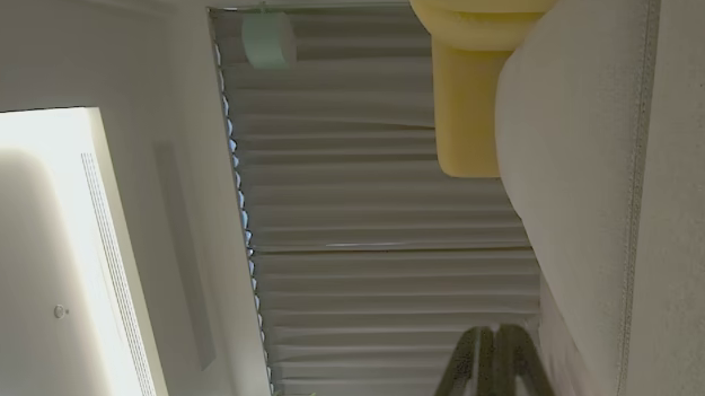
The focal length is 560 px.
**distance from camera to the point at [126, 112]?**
About 3525 millimetres from the camera.

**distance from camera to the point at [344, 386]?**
About 4230 millimetres from the camera.

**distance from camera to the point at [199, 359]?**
About 3947 millimetres from the camera.

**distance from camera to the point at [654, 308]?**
About 317 millimetres from the camera.

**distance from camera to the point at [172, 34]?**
About 3902 millimetres from the camera.

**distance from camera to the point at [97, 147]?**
About 3185 millimetres from the camera.

